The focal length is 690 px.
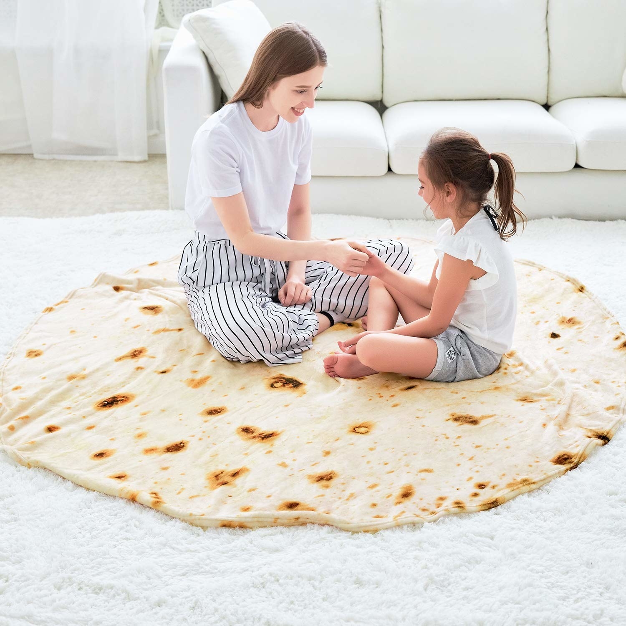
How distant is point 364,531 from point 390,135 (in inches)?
70.0

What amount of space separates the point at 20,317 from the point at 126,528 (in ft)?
3.12

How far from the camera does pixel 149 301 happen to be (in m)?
2.00

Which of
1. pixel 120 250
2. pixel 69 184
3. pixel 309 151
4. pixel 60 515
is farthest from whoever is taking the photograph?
pixel 69 184

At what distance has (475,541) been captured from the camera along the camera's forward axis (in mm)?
1211

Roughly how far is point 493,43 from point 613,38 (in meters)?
0.50

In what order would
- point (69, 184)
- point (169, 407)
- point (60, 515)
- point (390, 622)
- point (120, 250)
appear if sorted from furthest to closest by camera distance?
point (69, 184) > point (120, 250) > point (169, 407) > point (60, 515) > point (390, 622)

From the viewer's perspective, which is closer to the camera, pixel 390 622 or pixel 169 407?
pixel 390 622

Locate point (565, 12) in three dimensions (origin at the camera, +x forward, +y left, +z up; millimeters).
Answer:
(2885, -1057, 1260)

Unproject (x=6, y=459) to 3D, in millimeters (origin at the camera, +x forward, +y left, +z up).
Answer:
(1430, 637, -305)

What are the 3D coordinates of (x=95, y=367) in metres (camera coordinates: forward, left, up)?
(1.72, 0.54, -0.14)

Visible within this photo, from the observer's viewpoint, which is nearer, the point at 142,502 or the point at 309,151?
the point at 142,502

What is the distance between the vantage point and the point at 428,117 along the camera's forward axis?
267cm

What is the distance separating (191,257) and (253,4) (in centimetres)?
145

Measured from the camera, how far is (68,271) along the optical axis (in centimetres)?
227

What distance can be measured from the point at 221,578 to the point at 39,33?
10.4ft

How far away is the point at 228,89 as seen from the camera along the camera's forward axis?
2590 millimetres

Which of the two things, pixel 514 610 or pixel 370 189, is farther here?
pixel 370 189

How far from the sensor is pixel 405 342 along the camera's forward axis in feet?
5.09

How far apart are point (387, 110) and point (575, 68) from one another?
81cm

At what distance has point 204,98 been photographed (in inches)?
100

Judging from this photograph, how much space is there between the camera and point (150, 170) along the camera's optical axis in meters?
3.48

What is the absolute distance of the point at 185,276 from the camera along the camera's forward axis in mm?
1854
